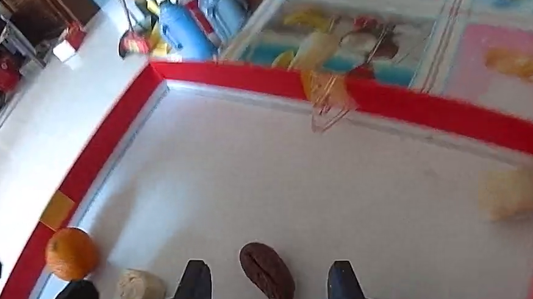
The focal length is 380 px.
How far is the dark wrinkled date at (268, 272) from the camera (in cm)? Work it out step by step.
Actual size ≈ 1.6 cm
Endpoints: (254, 284), (283, 261)
Apparent size = √((283 - 254)² + (284 - 261)²) = 37 px
Distance from the camera = focal length × actual size / apparent size = 380 × 1.6 / 37 = 16.4 cm
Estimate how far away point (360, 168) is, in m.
0.178
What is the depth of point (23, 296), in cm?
20.3
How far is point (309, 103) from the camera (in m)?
0.209
